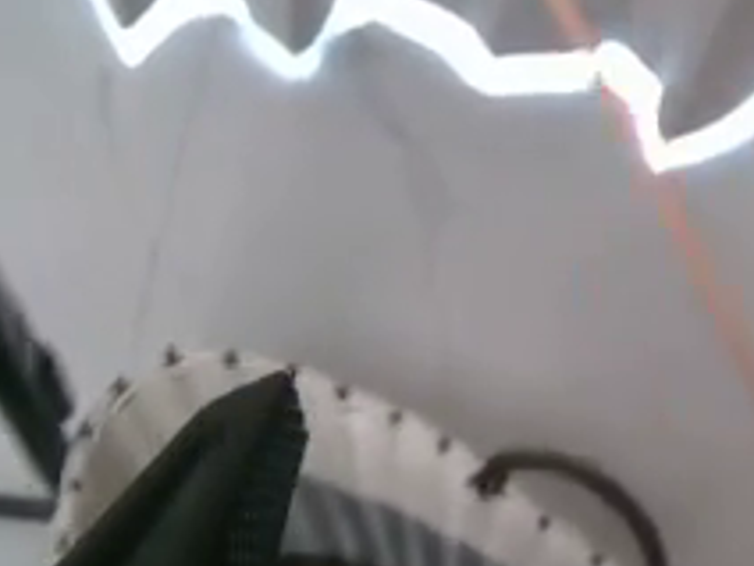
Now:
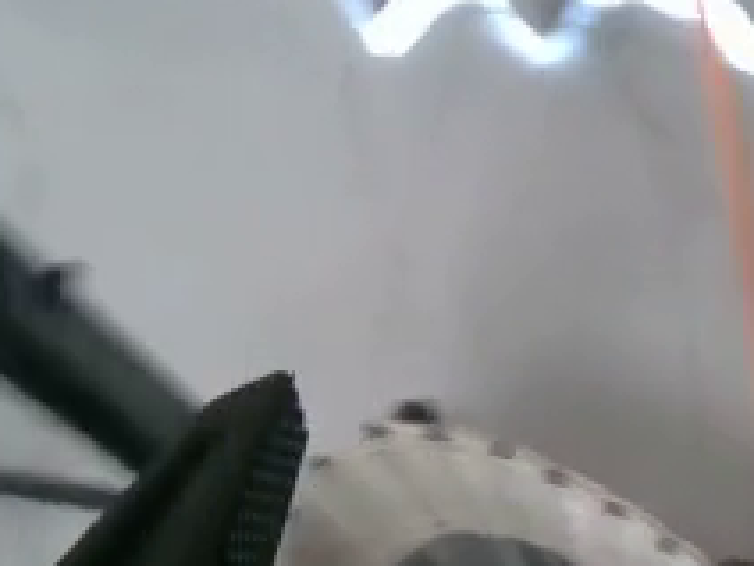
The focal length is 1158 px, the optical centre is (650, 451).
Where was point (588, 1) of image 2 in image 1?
[338, 23]
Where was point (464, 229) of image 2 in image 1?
[221, 228]
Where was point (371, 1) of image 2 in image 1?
[119, 11]
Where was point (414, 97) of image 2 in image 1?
[167, 104]
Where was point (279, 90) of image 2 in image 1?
[27, 92]
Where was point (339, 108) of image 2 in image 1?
[91, 111]
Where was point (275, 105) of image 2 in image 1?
[23, 106]
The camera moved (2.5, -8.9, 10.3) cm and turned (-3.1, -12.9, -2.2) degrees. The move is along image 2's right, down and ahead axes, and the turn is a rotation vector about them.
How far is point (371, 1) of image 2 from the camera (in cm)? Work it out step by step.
In image 1: (119, 11)
Lens distortion: too large to triangulate
Depth ≈ 113.5 cm
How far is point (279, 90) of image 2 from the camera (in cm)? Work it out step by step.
In image 1: (27, 92)
Lens distortion: too large to triangulate
Depth ≈ 113.2 cm
